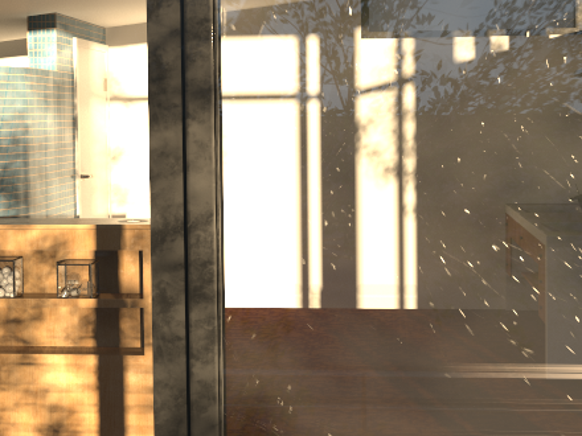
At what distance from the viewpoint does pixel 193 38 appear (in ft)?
6.32

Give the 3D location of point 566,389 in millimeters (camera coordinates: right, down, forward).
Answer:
(447, 277, 1934)

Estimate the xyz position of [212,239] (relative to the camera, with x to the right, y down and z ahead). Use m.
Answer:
(-0.13, 0.04, 1.95)

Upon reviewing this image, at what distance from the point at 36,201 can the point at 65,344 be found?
6.30 feet

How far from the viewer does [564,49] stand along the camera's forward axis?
189 cm

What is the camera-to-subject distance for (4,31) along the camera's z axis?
8.04m

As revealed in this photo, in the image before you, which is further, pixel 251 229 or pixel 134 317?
pixel 134 317

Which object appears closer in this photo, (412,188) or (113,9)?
(412,188)

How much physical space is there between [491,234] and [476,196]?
7cm

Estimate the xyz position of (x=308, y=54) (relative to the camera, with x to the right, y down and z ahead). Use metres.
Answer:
(0.03, -0.27, 1.92)

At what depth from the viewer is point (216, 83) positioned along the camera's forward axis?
1938 millimetres

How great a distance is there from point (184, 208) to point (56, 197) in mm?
5507

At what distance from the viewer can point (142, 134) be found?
8687mm

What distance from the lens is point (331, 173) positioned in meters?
1.94

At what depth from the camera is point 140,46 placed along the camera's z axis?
28.3ft

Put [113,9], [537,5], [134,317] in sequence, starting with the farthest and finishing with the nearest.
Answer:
1. [113,9]
2. [134,317]
3. [537,5]

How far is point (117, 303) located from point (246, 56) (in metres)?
3.15

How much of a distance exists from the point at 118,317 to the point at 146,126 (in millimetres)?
3680

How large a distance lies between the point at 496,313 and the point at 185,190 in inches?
22.1

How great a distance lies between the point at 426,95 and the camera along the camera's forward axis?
191 cm

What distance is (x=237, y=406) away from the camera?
1983 millimetres

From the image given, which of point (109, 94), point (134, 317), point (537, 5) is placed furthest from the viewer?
point (109, 94)

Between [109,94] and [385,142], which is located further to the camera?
[109,94]
